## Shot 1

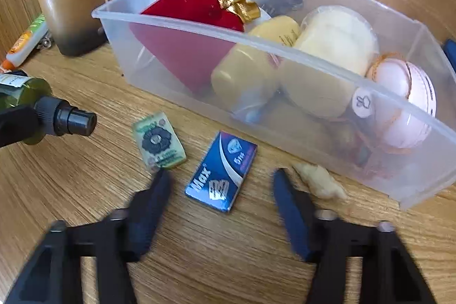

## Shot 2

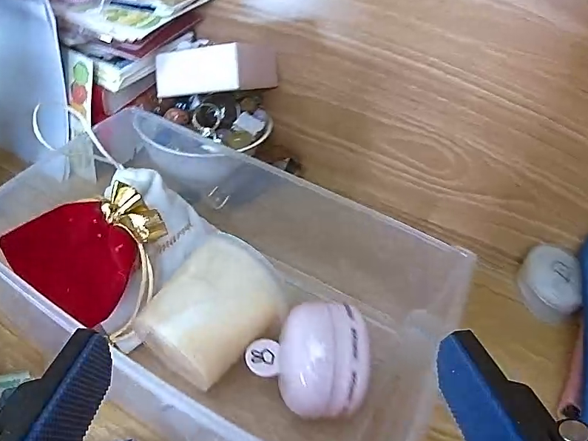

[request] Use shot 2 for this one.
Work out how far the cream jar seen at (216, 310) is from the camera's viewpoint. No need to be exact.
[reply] 22 cm
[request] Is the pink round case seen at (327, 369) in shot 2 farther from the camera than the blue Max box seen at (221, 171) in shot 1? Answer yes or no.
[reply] yes
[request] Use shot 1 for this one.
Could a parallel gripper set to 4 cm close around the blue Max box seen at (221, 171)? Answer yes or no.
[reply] yes
